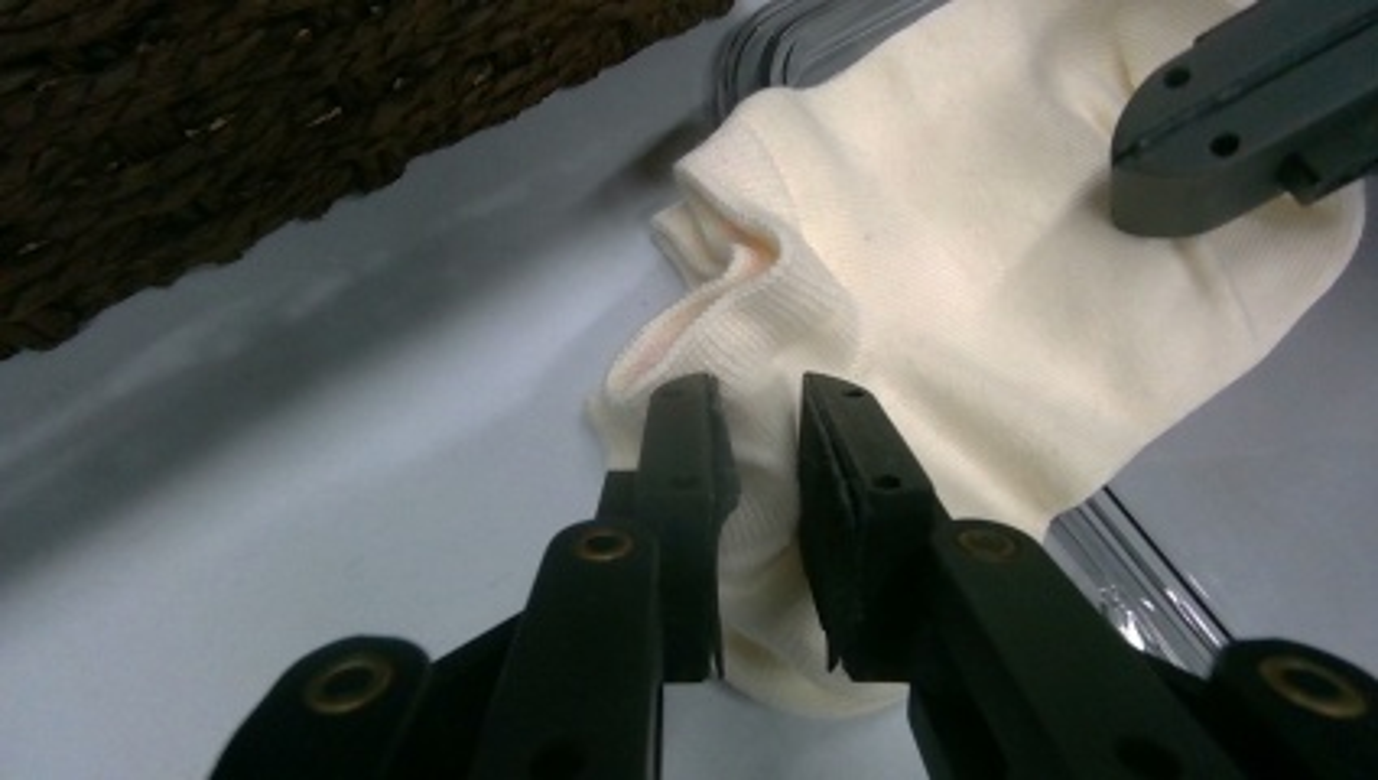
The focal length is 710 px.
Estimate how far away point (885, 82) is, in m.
0.11
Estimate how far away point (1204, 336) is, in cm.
10.5
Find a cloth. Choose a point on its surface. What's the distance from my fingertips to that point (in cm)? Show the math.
Where the fingertips would meet: at (750, 437), depth ≈ 11.4 cm
Cloth: at (901, 255), depth ≈ 10.6 cm
Forward = object depth − fingertip depth = 10.6 − 11.4 = -0.8 cm
Right of the fingertips ≈ 2.2 cm
Down from the fingertips ≈ -2.8 cm
Straight-line distance = √(forward² + right² + down²) = √((-0.8)² + 2.2² + (-2.8)²) = 3.6 cm
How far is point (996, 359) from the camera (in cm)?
10.4
